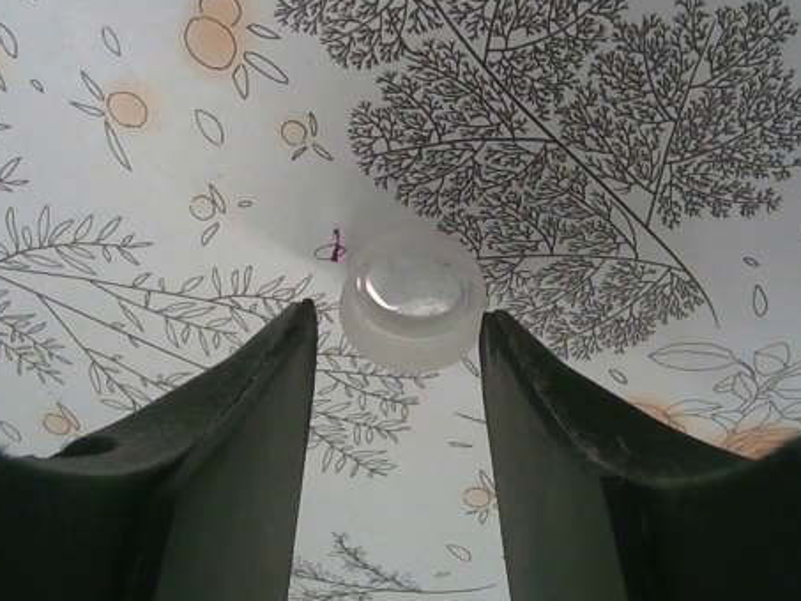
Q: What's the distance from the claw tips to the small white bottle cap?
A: ~1.7 cm
